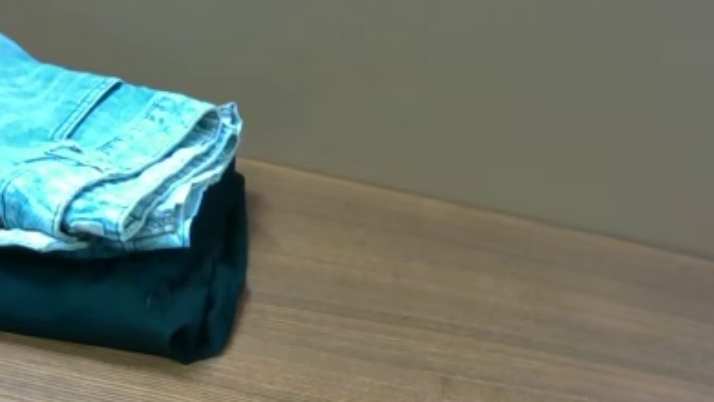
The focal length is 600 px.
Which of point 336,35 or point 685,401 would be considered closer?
point 685,401

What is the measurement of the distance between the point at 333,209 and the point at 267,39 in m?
0.175

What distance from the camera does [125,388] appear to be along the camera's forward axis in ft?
1.022

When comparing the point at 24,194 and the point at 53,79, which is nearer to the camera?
the point at 24,194

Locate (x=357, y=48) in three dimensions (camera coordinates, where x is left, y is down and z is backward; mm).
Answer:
(1, -144, -575)

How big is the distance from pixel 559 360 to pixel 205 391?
0.257 metres

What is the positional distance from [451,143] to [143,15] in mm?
328

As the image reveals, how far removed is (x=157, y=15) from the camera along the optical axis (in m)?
0.566

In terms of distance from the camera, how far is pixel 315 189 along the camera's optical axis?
0.595 m

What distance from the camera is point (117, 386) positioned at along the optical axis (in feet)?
1.021

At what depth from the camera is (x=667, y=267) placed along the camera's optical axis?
0.624 meters

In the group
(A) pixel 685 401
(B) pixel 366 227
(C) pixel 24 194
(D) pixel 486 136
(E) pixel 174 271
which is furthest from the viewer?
(D) pixel 486 136

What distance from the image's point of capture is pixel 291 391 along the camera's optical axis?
340 mm

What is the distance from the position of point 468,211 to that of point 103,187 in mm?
397

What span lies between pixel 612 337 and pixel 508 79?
25.4 centimetres

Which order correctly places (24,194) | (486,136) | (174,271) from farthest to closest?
1. (486,136)
2. (174,271)
3. (24,194)

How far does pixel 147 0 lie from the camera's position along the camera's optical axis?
0.560 m

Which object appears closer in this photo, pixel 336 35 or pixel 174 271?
pixel 174 271

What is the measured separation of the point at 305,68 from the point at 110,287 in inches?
12.82

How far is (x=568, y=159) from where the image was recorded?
0.622 meters

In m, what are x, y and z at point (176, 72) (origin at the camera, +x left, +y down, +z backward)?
(0.182, -0.129, -0.590)

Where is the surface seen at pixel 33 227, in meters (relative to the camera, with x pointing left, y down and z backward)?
(0.179, 0.014, -0.314)

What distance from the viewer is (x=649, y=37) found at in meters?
0.565
